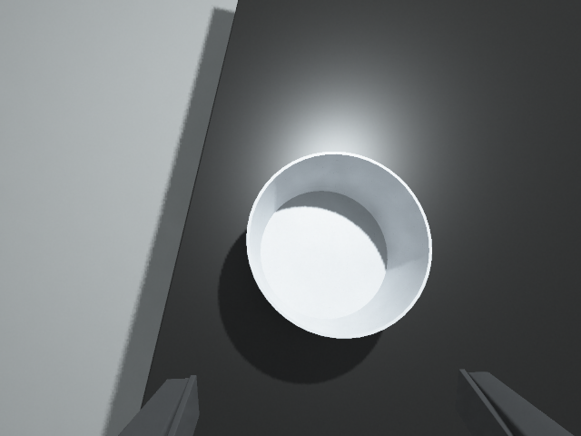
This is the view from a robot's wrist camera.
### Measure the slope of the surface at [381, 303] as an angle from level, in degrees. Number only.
79

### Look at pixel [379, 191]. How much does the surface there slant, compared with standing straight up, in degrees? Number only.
10

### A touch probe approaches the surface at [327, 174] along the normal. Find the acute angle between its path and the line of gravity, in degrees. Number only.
79

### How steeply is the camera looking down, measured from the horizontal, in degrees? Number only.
74

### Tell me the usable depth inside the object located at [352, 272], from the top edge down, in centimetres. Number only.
8

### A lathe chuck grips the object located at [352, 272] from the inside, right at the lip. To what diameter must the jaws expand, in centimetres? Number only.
19

